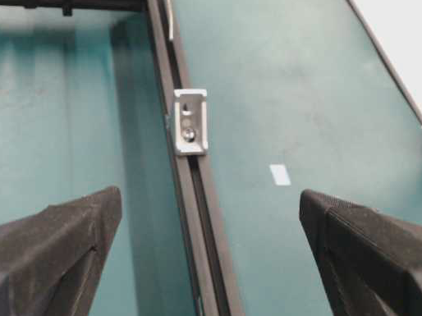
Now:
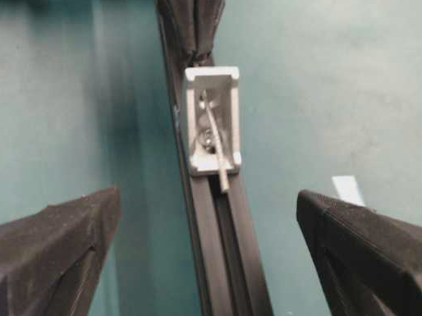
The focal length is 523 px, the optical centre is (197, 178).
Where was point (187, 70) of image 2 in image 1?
[175, 90]
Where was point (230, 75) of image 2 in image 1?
[201, 94]
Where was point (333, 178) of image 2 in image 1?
[270, 166]
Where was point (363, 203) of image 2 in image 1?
[289, 181]
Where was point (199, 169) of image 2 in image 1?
[181, 151]
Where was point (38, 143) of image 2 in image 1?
[72, 138]
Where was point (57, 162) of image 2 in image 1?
[86, 151]
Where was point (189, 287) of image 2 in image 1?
[174, 228]
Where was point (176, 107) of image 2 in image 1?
[167, 114]
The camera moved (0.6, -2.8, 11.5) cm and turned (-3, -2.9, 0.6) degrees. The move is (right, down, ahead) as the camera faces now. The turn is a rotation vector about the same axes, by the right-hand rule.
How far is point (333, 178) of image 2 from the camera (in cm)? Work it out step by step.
Same point in image 1: (270, 166)
Lens distortion: small
Corrected for the turn = (270, 166) rotated by (3, 2.9, -0.6) degrees = (297, 137)
Disparity in y = 137 - 178 = -41 px
Pixels from centre = 137 - 178 = -41 px
Depth = (focal length · move down - pixels from centre · move ahead) / disparity = (523 · (-2.8) - (-41) · 11.5) / (-41) = (-1464.4 - (-471.5)) / (-41) = -992.9 / (-41) = 24.2 cm
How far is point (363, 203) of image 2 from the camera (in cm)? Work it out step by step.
Same point in image 1: (289, 181)
Lens distortion: small
Corrected for the turn = (289, 181) rotated by (3, 2.9, -0.6) degrees = (317, 152)
Disparity in y = 152 - 203 = -51 px
Pixels from centre = 152 - 178 = -26 px
Depth = (focal length · move down - pixels from centre · move ahead) / disparity = (523 · (-2.8) - (-26) · 11.5) / (-51) = (-1464.4 - (-299)) / (-51) = -1165.4 / (-51) = 22.9 cm
